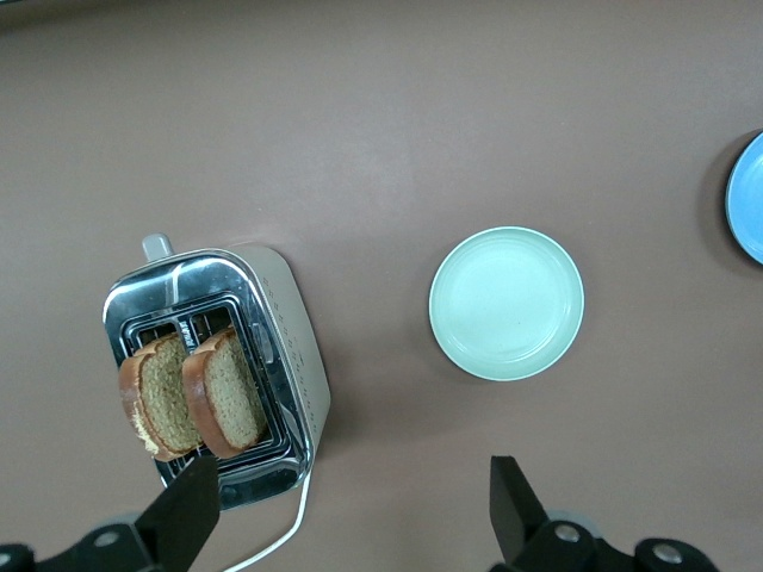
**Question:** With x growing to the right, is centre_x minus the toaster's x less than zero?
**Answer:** no

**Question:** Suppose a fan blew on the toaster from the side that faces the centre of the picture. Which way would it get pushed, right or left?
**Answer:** left

